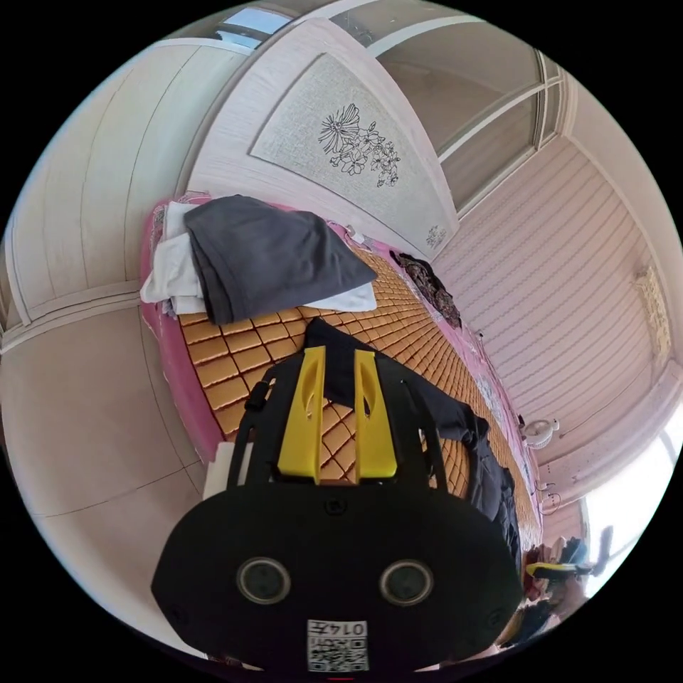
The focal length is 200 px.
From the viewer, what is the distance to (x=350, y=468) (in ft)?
0.69

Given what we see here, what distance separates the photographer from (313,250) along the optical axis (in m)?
0.34

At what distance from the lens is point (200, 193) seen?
0.989ft

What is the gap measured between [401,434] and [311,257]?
327 mm

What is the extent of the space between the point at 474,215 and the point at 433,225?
2.050 feet

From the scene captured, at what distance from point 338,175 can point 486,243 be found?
1.54 metres

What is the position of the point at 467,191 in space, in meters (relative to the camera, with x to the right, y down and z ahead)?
(1.001, -1.278, 1.140)

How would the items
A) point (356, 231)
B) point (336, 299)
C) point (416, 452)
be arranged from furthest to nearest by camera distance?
1. point (356, 231)
2. point (336, 299)
3. point (416, 452)

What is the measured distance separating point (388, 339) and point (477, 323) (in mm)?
1605

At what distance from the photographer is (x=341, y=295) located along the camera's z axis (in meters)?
0.36

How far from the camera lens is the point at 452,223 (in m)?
1.32

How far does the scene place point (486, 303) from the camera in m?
1.49

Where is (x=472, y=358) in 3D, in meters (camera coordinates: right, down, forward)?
(0.752, 0.064, 1.046)

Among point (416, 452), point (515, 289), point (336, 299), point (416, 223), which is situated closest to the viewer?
point (416, 452)

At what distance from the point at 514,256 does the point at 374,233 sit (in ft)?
4.38

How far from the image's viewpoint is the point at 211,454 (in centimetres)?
14.0

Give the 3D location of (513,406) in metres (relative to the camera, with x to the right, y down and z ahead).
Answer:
(1.543, 0.536, 1.402)

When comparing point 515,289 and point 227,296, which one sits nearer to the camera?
point 227,296

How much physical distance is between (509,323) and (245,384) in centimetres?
199.7

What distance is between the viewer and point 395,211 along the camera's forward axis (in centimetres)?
83.2

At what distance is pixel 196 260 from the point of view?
0.19 meters

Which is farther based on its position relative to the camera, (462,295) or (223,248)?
(462,295)

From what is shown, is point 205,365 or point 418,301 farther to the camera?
point 418,301
